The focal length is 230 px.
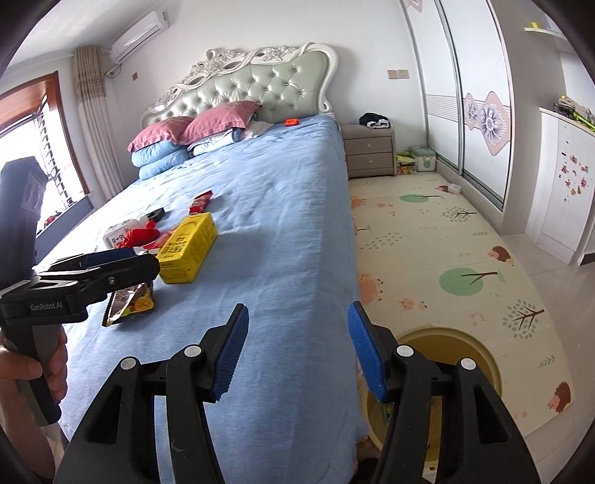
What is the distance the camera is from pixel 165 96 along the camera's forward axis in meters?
1.685

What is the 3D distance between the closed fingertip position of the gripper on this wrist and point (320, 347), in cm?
6.9

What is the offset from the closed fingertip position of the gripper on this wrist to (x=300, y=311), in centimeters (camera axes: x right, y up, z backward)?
(0.3, -1.8, -7.4)

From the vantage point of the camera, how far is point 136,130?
6.350ft

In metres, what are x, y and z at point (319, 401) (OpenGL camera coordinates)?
(0.018, -0.111, -0.142)

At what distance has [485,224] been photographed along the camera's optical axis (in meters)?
0.958

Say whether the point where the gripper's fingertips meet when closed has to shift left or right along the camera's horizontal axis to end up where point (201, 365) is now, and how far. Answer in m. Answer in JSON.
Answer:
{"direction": "left", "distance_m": 0.035}

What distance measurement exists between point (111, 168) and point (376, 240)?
259.5 cm

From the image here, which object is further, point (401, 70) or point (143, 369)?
point (401, 70)

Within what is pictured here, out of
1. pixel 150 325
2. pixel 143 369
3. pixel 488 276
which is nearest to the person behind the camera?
pixel 143 369

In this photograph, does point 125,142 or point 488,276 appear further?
point 125,142

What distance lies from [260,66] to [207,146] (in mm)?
866

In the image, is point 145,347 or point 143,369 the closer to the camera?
point 143,369

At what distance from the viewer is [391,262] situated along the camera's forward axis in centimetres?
93.1

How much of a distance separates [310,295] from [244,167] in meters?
0.585

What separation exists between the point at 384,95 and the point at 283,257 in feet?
6.726

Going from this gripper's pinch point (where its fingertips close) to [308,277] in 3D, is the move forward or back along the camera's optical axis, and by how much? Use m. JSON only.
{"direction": "forward", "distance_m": 0.110}

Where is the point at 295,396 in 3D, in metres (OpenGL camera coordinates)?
(0.000, -0.102, -0.137)

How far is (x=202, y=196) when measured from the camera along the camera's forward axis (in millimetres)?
509

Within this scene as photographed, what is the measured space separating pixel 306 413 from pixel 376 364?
0.312 ft

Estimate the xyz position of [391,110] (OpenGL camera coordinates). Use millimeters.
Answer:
(858, 1250, -1637)

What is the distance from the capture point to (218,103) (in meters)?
1.704

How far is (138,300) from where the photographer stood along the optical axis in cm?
22.4

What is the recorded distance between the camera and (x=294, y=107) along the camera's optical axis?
65.27 inches

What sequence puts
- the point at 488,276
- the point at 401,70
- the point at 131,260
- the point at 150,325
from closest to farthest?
1. the point at 131,260
2. the point at 150,325
3. the point at 488,276
4. the point at 401,70

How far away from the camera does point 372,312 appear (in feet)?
2.485

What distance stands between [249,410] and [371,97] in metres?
2.186
